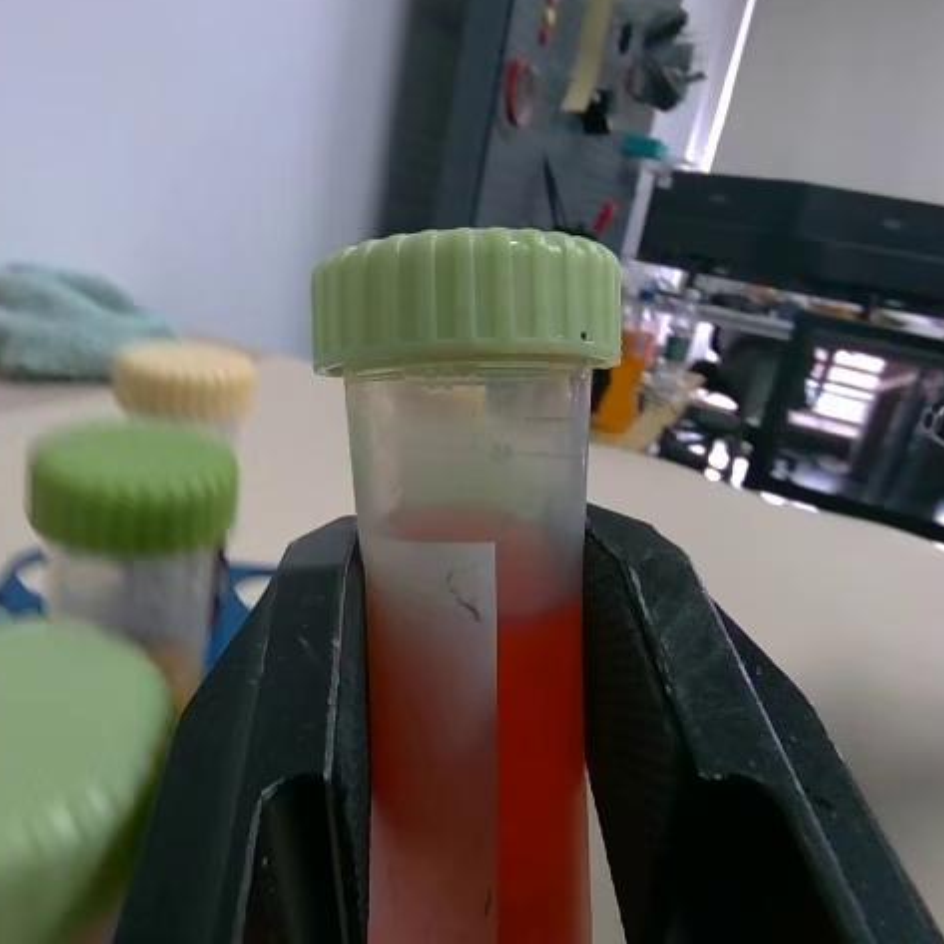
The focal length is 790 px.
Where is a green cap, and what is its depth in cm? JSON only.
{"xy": [462, 294], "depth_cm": 7.2}
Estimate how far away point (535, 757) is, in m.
0.078
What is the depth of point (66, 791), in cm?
6.2
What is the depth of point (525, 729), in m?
0.077
